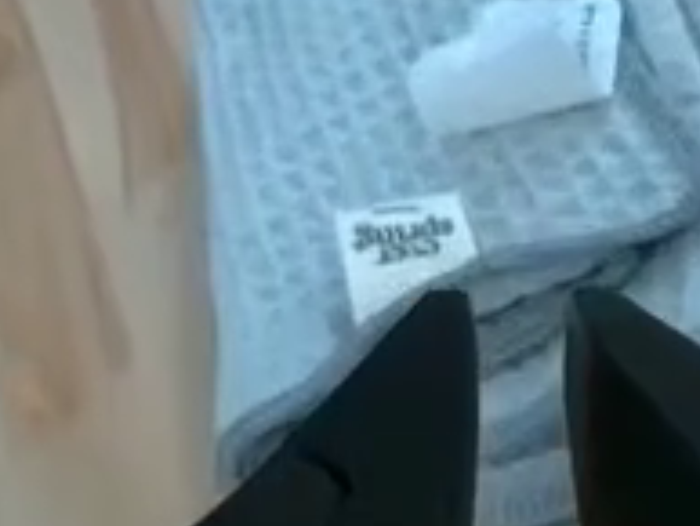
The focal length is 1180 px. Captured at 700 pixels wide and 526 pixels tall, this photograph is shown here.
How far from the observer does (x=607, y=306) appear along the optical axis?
101 mm

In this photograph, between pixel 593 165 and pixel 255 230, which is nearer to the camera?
pixel 593 165

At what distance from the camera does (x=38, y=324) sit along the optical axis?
32.2cm

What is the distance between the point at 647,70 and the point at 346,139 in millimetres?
64

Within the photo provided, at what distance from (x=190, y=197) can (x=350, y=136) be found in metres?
0.076

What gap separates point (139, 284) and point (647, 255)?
15.2 cm

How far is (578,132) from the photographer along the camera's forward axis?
0.213 metres

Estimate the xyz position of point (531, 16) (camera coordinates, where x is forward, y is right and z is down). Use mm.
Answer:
(233, 36, -50)

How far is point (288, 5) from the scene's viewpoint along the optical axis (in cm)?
27.7

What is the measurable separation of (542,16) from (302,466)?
17.5 cm

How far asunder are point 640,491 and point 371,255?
0.132 m

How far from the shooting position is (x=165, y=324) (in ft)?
0.960

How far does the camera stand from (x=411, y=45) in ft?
0.825

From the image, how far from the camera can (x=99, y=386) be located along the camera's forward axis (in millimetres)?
297

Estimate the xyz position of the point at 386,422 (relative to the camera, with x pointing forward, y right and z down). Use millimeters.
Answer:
(79, 3, 10)

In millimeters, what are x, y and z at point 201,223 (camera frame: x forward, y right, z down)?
(303, -37, -11)

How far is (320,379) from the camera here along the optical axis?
0.658ft

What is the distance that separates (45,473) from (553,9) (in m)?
0.164

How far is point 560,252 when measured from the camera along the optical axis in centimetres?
19.8
